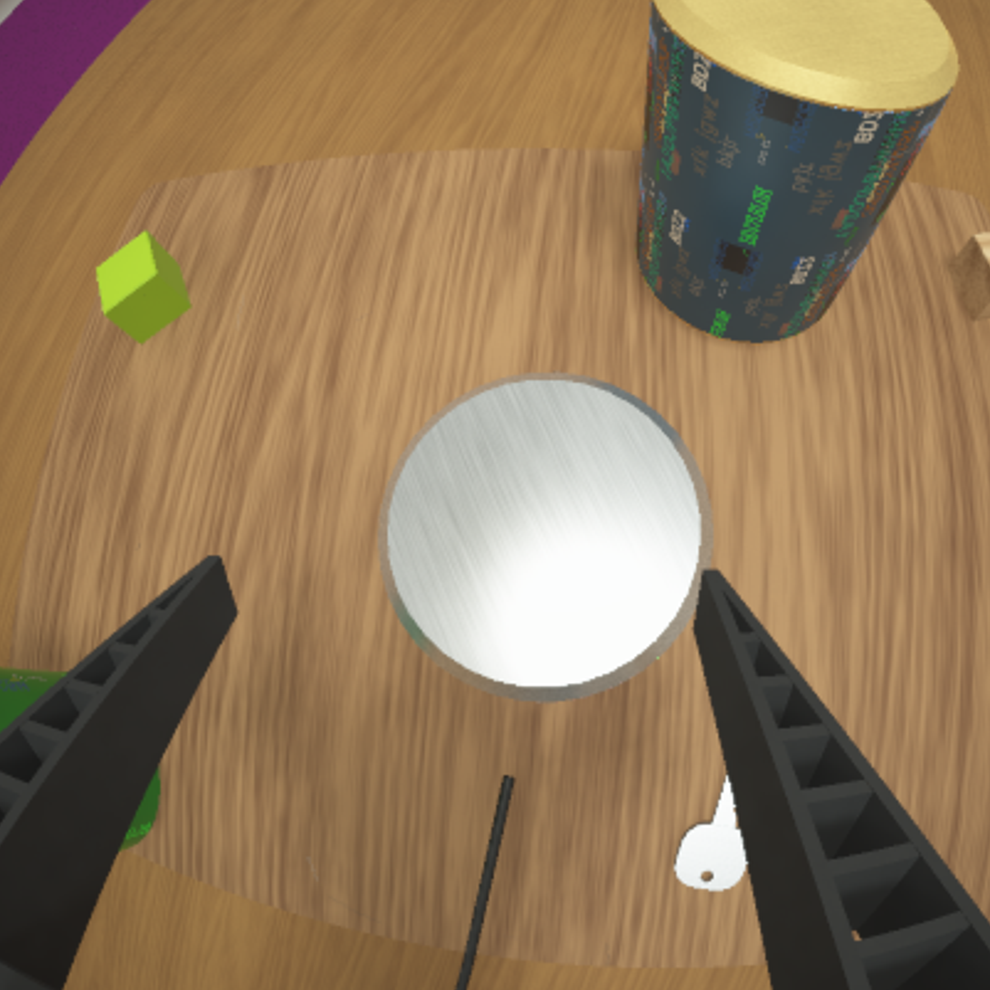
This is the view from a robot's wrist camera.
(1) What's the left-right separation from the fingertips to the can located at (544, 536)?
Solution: Right by 1.5 cm
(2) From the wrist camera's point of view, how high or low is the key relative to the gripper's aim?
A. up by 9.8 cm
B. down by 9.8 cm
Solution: B
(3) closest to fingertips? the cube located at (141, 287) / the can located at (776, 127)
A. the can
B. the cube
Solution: A
